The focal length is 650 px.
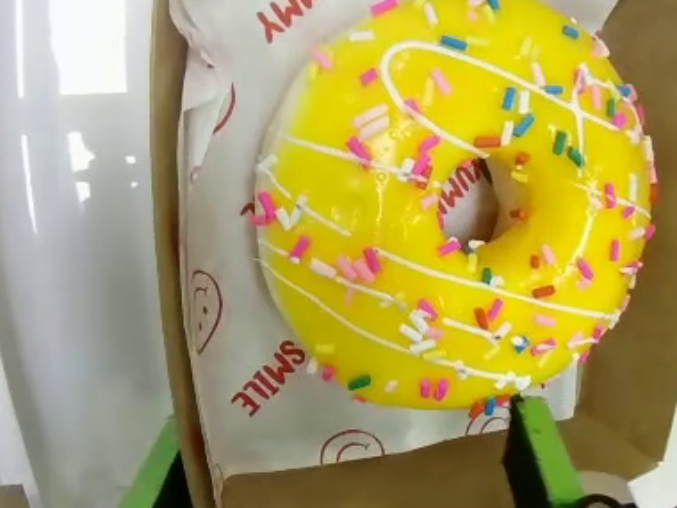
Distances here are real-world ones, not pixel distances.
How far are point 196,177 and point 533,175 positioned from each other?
71mm

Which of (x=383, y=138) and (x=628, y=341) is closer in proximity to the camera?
(x=383, y=138)

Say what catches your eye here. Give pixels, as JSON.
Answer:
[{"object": "donut", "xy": [444, 207]}]

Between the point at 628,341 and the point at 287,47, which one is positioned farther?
the point at 628,341

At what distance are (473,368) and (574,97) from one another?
0.06m

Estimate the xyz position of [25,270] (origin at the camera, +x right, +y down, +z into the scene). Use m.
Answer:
(-0.067, 0.004, 0.127)

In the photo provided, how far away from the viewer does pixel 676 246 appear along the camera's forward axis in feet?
0.50

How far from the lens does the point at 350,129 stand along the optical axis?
0.12 m

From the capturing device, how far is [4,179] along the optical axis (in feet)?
0.40

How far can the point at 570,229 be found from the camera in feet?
0.43

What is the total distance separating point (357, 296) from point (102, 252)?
0.06 m

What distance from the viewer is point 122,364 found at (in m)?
0.14

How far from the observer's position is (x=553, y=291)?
13.2 cm

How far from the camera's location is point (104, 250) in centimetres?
13.6

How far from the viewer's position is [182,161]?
0.13 metres

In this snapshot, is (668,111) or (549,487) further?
(668,111)

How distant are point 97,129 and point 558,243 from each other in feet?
0.33

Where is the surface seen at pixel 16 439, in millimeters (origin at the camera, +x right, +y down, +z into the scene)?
(-68, 39, 120)
